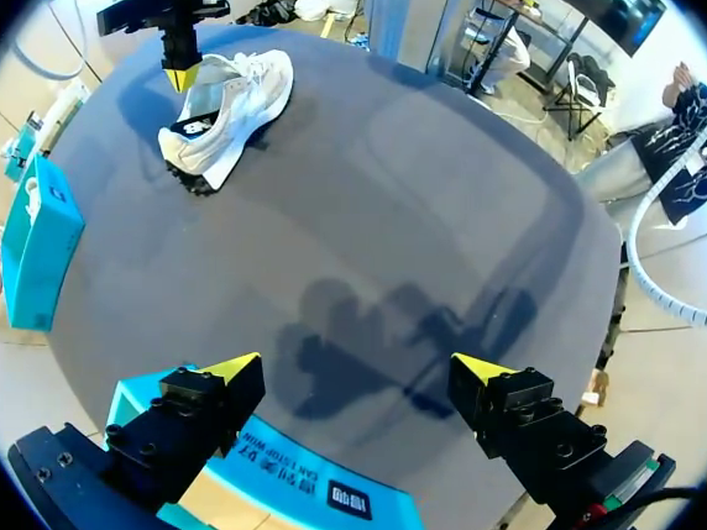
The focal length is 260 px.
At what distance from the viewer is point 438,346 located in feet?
1.015

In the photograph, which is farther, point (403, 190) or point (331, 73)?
point (331, 73)

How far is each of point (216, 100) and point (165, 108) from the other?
0.701 feet

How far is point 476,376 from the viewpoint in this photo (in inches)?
3.50

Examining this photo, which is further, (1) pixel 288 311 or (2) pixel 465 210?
(2) pixel 465 210

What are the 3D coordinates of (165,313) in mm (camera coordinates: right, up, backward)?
(-273, -71, -303)

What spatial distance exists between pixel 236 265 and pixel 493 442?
0.331 meters

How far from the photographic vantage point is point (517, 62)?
37.14 inches

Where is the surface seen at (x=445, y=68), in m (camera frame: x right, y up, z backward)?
(0.333, 0.714, -0.710)

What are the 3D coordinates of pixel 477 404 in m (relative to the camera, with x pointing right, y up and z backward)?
(0.049, -0.056, -0.084)

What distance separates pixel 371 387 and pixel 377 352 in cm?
4.5

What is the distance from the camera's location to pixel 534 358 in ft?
1.008

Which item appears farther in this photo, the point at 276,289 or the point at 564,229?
the point at 564,229

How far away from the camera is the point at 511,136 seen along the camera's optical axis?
0.380 meters

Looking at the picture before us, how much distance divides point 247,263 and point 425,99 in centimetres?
40.1

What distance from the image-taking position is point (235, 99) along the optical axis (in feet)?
0.899

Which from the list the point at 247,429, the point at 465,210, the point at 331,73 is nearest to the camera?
the point at 247,429

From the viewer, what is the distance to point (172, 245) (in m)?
0.323

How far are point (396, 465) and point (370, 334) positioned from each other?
0.638ft

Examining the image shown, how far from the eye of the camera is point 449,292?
1.060ft

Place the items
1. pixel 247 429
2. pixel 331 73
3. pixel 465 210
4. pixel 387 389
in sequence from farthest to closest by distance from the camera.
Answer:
pixel 331 73 → pixel 465 210 → pixel 387 389 → pixel 247 429

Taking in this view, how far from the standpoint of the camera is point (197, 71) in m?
0.182

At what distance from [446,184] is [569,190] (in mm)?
285
